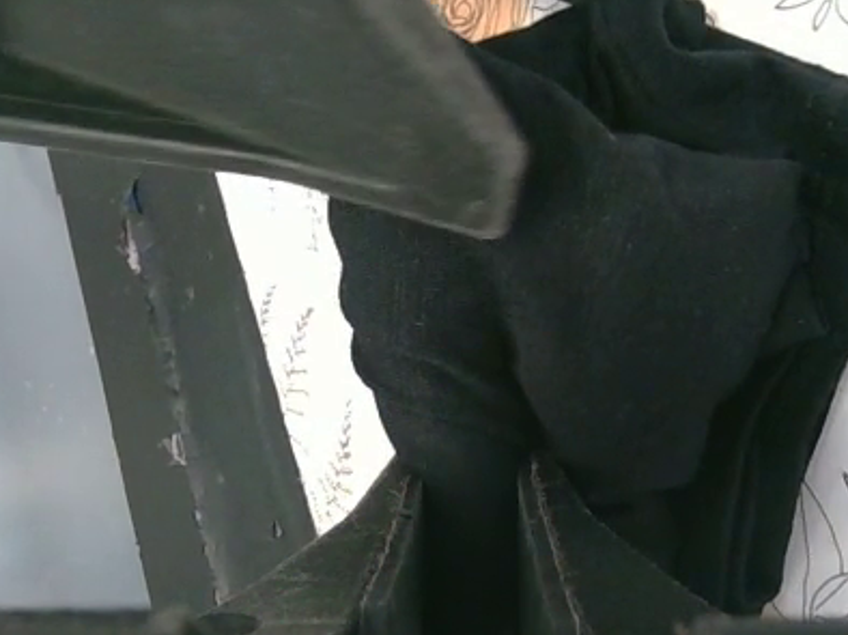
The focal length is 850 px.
What's the remaining forward stroke to the underwear at 655,244?
Answer:
0.5 centimeters
Say whether the arm needs to shift left or right to align with the underwear at 655,244.
Answer:
right
